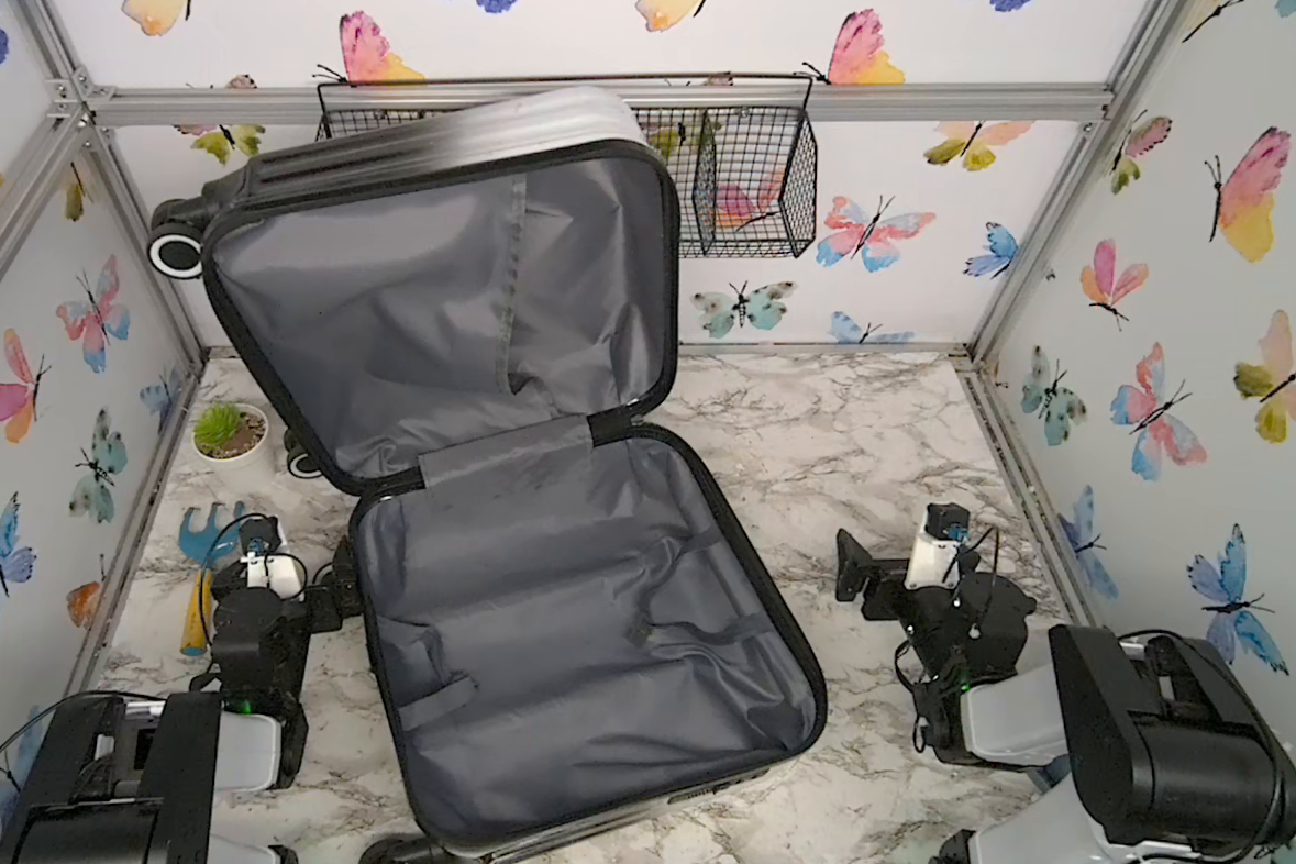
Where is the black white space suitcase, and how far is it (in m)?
(569, 608), 0.949 m
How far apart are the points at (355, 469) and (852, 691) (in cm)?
60.6
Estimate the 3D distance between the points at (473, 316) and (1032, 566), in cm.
74.4
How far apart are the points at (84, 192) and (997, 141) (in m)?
1.11
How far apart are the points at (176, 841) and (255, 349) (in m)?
0.44
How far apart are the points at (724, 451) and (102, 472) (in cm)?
80.8
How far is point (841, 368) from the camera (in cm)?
121.7
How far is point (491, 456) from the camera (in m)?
0.96
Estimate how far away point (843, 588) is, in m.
0.86
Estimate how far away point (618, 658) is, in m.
0.92
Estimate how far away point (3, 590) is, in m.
0.86
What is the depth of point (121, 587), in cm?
104.4
